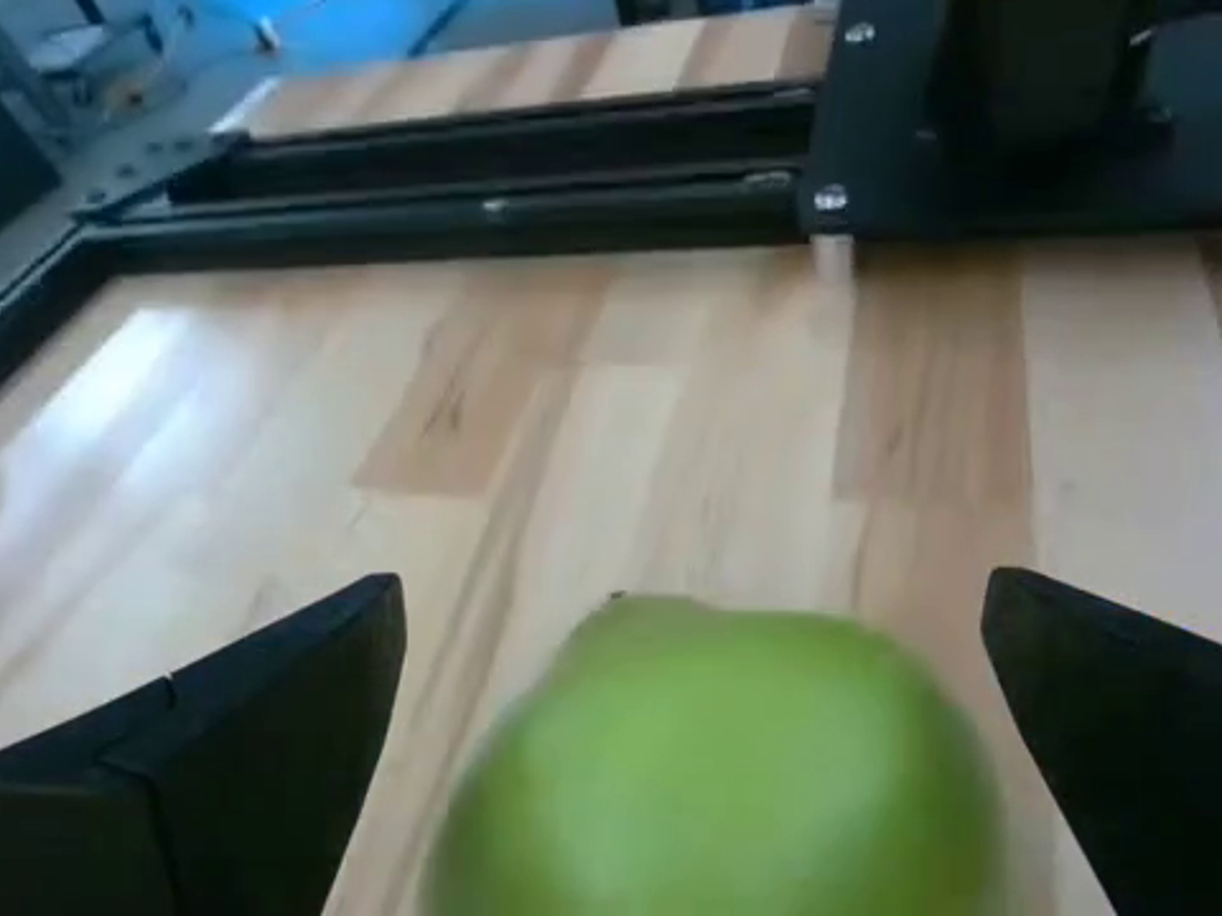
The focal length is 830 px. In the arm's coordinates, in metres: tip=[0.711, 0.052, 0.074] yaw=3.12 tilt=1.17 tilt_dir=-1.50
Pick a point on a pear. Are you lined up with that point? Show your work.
Pear: pixel (726, 762)
Going straight down, the gripper lands at: (699, 629)
Error right in the image ≈ 0.002 m
Error up in the image ≈ -0.021 m
Image right, in the arm's axes = (cos(yaw), sin(yaw)) = (cos(3.12), sin(3.12)) = (-1.000, 0.022)
Image up, in the arm's axes = (-sin(yaw), cos(yaw)) = (-0.022, -1.000)
Move = error right * image right + error up * image up = 0.002 * (-1.000, 0.022) + (-0.021) * (-0.022, -1.000) = (-0.002, 0.021) m
Goal = tip + move = (0.711, 0.052) + (-0.002, 0.021) = (0.709, 0.073) m
Length of the move = sqrt((-0.002)^2 + 0.021^2) = 0.021 m
Lined up (within 0.02 m)? 0.021 >= 0.02, so no
